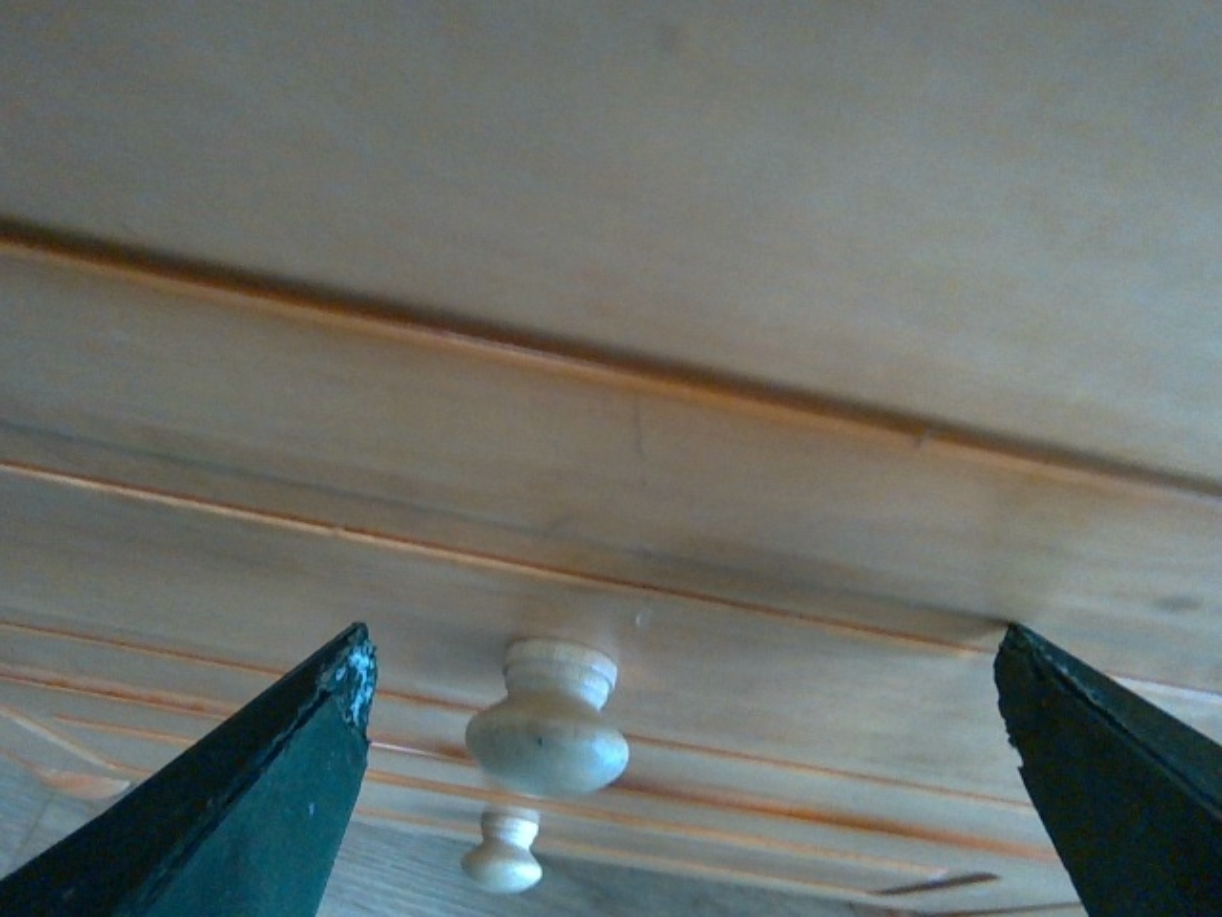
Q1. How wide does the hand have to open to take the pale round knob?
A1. about 1.9 centimetres

